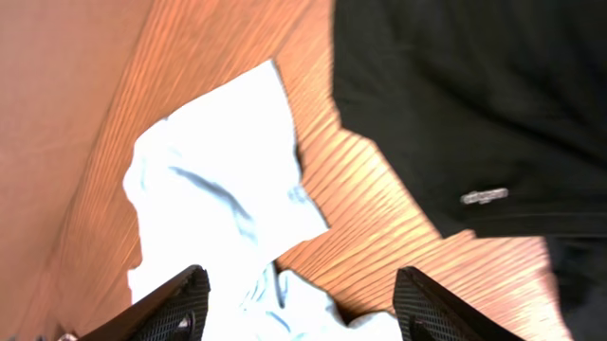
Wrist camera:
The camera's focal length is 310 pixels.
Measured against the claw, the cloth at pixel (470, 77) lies right.
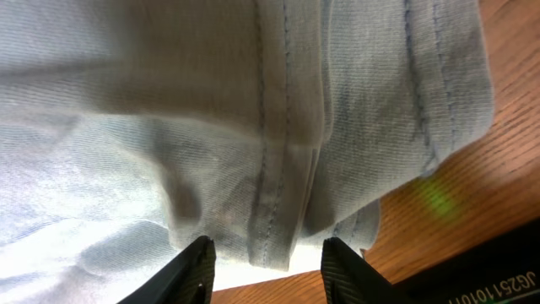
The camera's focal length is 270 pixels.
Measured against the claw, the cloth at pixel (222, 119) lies left.
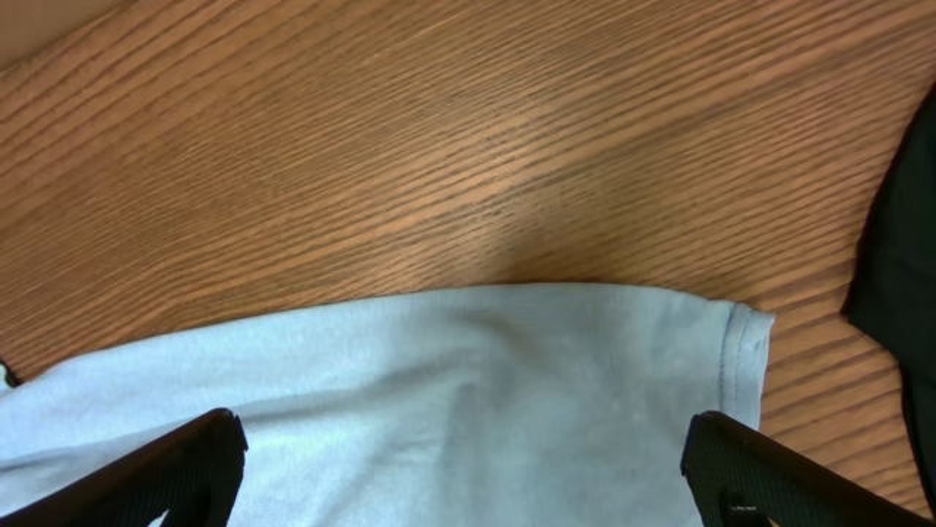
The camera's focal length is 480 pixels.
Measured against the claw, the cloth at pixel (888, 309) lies right.
